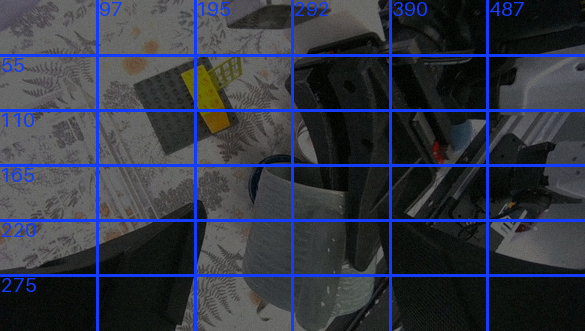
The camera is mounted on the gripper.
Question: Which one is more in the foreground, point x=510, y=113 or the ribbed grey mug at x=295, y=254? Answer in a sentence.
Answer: Of the ribbed grey mug at x=295, y=254 and point x=510, y=113, the one nearer the lens is the ribbed grey mug at x=295, y=254.

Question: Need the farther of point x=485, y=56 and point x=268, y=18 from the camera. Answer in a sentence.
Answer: When point x=485, y=56 and point x=268, y=18 are compared by camera distance, the farther is point x=485, y=56.

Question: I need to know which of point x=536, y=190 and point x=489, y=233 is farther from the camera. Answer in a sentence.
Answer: From the camera's viewpoint, the farther of point x=536, y=190 and point x=489, y=233 is point x=489, y=233.

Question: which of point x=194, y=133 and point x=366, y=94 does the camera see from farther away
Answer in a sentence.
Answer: Of the two, point x=194, y=133 and point x=366, y=94, the farther is point x=194, y=133.

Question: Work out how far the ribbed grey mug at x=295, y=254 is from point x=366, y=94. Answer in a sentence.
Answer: Taking depth into account, the ribbed grey mug at x=295, y=254 and point x=366, y=94 are 10.2 centimetres apart.

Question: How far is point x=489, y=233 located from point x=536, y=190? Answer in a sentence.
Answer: The segment joining point x=489, y=233 and point x=536, y=190 has a length of 14.5 centimetres.

